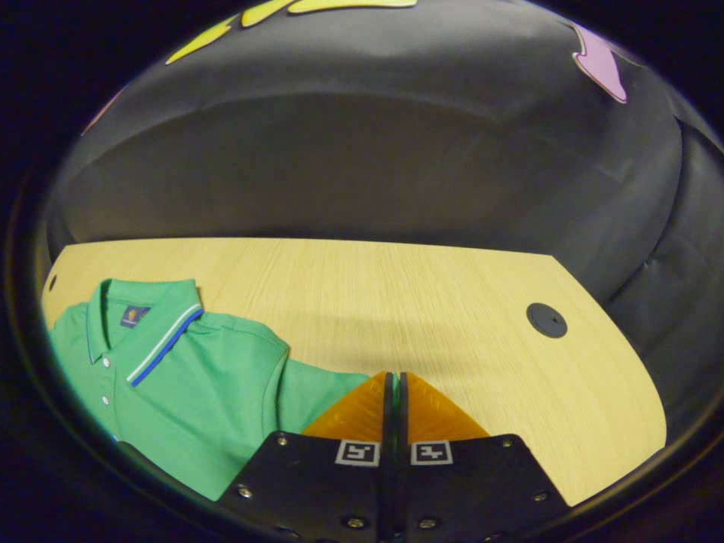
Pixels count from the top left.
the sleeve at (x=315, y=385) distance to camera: 13 cm
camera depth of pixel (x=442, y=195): 25 cm
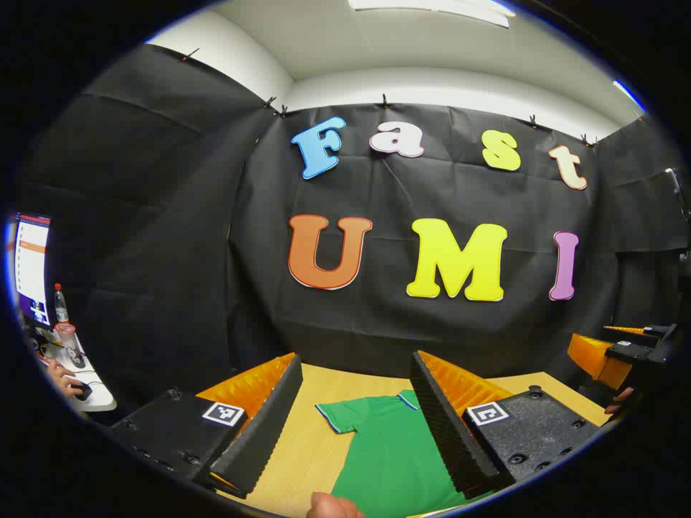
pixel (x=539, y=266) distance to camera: 55 cm
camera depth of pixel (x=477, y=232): 60 cm
